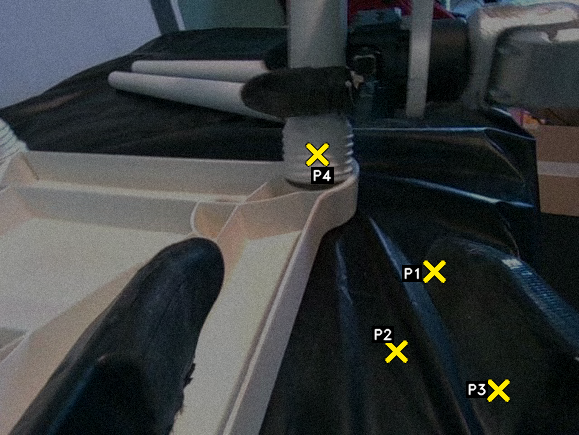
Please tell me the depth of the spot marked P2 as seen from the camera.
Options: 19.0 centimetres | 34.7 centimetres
19.0 centimetres

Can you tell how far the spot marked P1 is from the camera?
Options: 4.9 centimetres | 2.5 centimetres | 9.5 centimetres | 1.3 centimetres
9.5 centimetres

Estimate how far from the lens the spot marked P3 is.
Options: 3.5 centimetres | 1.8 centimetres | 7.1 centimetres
7.1 centimetres

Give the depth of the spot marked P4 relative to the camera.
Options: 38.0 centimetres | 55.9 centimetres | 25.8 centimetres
25.8 centimetres

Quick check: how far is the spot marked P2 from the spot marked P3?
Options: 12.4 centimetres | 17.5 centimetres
12.4 centimetres

